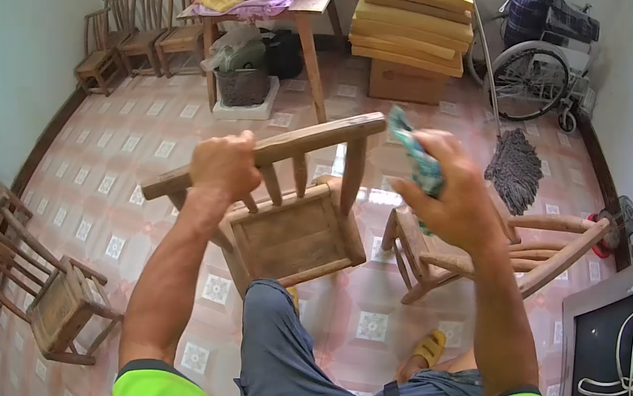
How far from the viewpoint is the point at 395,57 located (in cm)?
113.4

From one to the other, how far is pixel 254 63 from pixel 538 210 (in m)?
1.67

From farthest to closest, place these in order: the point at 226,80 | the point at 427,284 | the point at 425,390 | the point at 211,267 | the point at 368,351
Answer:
the point at 226,80, the point at 211,267, the point at 368,351, the point at 427,284, the point at 425,390

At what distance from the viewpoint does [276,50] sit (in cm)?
149.8

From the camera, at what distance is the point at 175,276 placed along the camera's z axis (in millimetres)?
311

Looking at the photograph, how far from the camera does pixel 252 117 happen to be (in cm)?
145.3

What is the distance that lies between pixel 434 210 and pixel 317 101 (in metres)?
1.12

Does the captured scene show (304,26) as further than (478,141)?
No

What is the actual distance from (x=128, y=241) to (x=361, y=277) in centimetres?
105.2

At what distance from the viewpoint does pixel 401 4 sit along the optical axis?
945mm

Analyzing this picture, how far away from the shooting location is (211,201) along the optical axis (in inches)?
14.15

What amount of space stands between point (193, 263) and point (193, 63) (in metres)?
2.03

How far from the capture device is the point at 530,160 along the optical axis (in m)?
1.34

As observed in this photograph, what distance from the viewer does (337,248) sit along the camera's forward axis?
2.623 feet

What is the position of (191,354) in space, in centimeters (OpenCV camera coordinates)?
(-45.5, 58.4, 87.5)

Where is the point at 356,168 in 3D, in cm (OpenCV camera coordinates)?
(7.2, -5.3, 51.4)

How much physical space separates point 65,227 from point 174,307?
148.0 cm

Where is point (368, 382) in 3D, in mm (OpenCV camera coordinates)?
(178, 636, 826)

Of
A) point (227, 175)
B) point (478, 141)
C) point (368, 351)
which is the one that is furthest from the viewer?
point (478, 141)

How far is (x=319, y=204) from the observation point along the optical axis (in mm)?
785

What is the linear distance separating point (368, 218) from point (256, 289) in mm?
700

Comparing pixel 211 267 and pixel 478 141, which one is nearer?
pixel 211 267
